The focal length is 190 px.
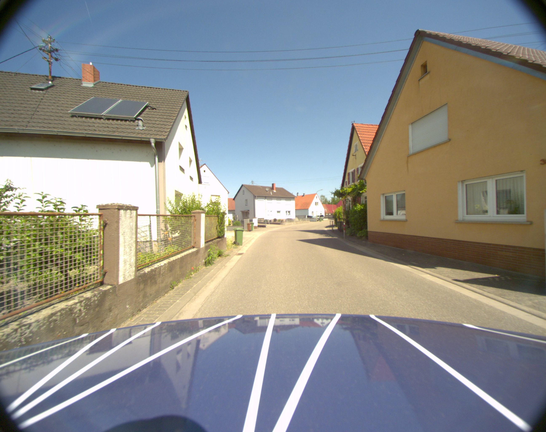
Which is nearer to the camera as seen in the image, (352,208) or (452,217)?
(452,217)

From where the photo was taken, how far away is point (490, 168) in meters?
5.16

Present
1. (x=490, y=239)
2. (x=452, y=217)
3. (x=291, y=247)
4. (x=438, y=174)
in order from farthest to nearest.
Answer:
(x=291, y=247) > (x=438, y=174) > (x=452, y=217) > (x=490, y=239)

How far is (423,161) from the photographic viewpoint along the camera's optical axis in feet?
23.3

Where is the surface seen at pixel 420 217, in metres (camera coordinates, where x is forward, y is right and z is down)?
(7.26, 5.56, -0.02)

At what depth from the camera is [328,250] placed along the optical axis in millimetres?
9637

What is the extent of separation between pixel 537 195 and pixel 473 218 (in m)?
1.69

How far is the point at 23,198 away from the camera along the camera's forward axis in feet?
22.0

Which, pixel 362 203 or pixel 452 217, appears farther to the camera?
pixel 362 203

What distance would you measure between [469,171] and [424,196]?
1.54 meters

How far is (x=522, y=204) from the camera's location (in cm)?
490

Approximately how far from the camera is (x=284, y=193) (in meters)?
48.6

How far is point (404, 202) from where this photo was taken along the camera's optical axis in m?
8.48

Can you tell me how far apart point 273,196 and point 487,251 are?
40293 mm

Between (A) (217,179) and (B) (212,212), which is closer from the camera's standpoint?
(B) (212,212)

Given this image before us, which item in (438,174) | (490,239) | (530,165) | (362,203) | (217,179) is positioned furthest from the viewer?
(217,179)

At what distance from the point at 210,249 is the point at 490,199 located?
8.40 m

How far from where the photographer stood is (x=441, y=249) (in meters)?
6.55

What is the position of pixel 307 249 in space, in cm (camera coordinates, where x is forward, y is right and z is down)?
(963, 166, 159)

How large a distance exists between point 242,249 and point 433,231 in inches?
318

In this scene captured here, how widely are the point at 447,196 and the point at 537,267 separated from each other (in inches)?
104

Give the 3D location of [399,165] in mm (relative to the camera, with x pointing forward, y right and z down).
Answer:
(8199, 5363, -2236)

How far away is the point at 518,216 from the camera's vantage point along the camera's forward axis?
4997mm
